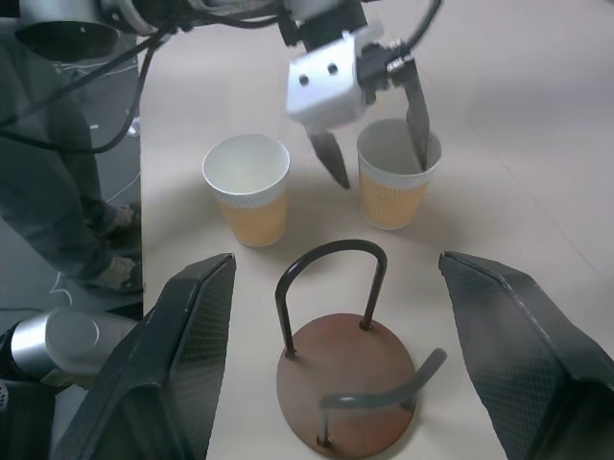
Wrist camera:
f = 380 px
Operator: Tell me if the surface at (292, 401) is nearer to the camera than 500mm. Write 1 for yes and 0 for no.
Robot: 1
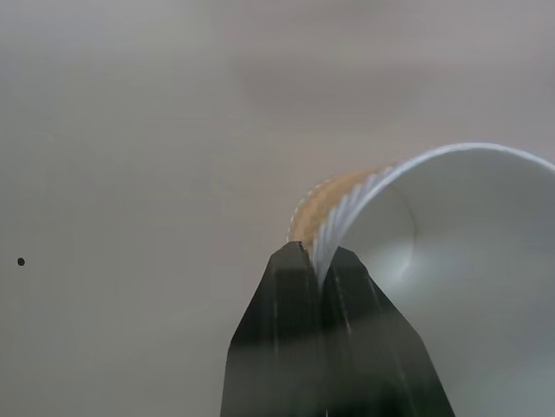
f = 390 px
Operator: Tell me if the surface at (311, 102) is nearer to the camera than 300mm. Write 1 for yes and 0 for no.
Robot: 1
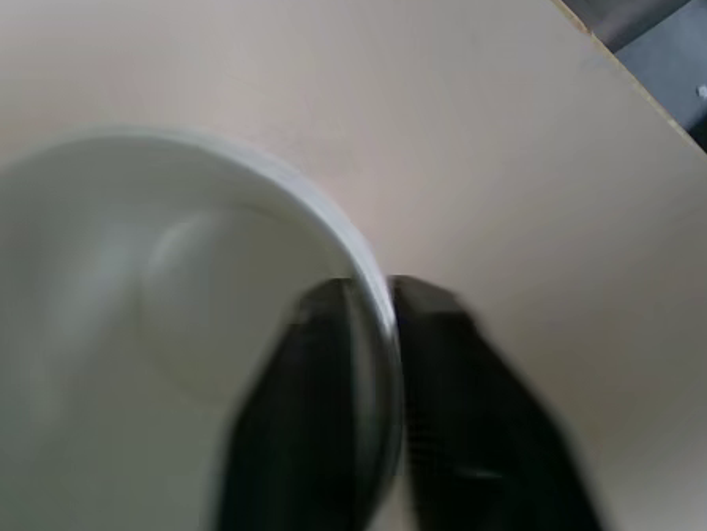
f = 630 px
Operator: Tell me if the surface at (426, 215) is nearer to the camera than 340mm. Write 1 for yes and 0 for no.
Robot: 1
